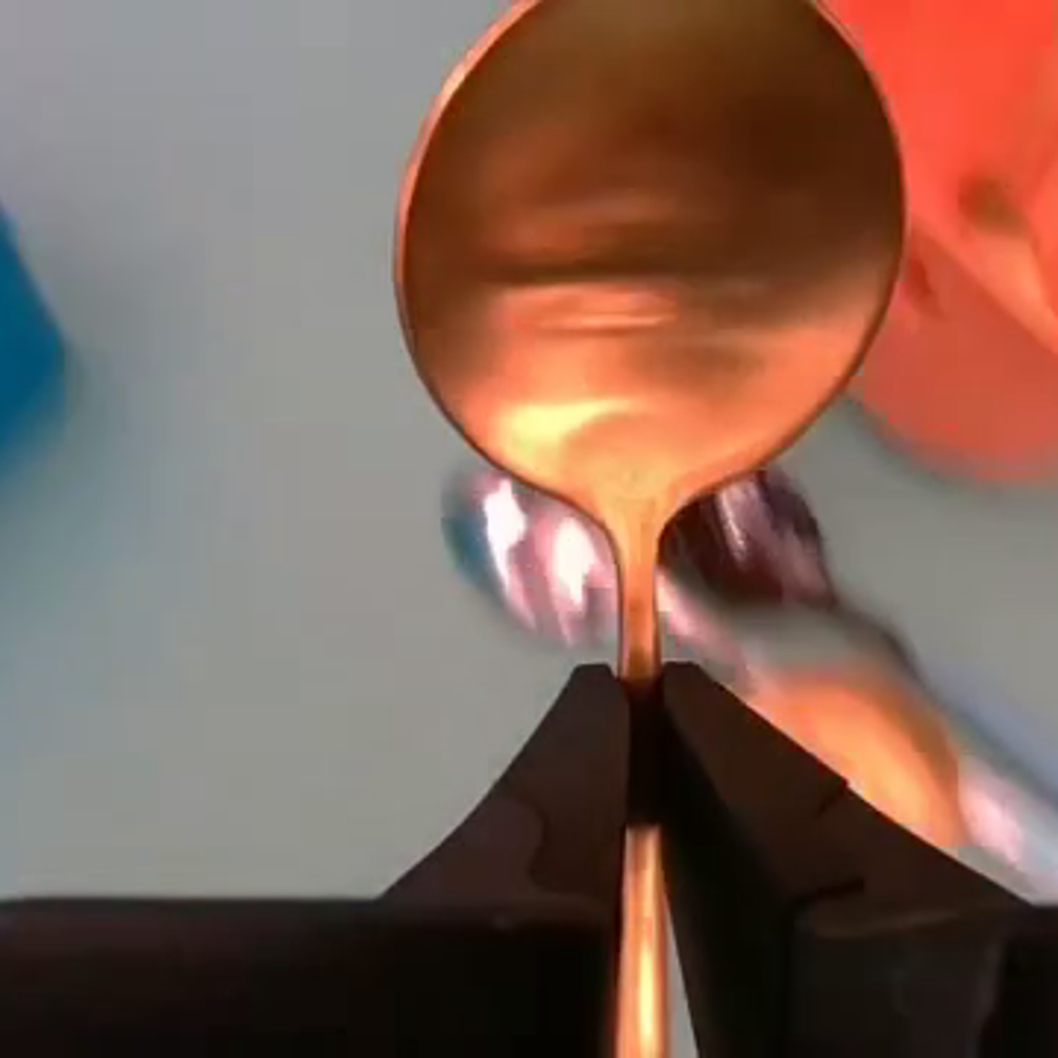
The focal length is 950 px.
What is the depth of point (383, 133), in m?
0.26
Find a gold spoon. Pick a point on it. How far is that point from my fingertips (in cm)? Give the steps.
Where the fingertips would meet: pixel (631, 704), depth ≈ 11.0 cm
Gold spoon: pixel (648, 216), depth ≈ 10.7 cm
Forward = object depth − fingertip depth = 10.7 − 11.0 = -0.3 cm
Right of the fingertips ≈ 0.2 cm
Down from the fingertips ≈ -5.5 cm
Distance = √(forward² + right² + down²) = √((-0.3)² + 0.2² + (-5.5)²) = 5.5 cm
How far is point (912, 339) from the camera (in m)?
0.20
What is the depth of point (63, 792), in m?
0.21
